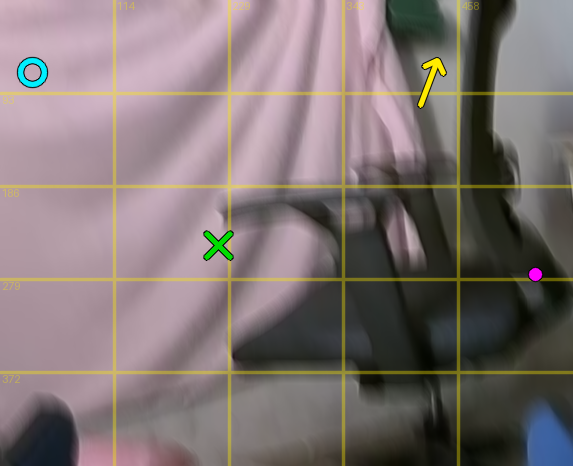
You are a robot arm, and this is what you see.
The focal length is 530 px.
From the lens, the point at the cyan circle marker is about 110.6 centimetres away.
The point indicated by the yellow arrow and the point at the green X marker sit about 73.1 centimetres from each other.
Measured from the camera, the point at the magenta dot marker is 65.4 centimetres away.
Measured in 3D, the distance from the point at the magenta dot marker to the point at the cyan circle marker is 112.9 centimetres.
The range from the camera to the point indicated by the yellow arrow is 128.3 centimetres.
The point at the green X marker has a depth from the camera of 118.6 centimetres.
